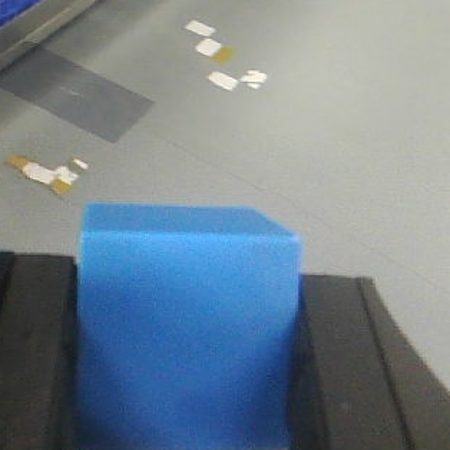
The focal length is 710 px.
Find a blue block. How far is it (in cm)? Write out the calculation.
Location: (188, 290)
Edge pixels: (81, 328), (293, 331)
Size in the image = √((293 − 81)² + (331 − 328)²) = 212 px
Actual size ≈ 3.3 cm
Distance = focal length × actual size ÷ size in the image = 710 × 3.3 ÷ 212 = 11.1 cm
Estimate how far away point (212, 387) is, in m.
0.115
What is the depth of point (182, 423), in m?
0.118
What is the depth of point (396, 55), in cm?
184.8
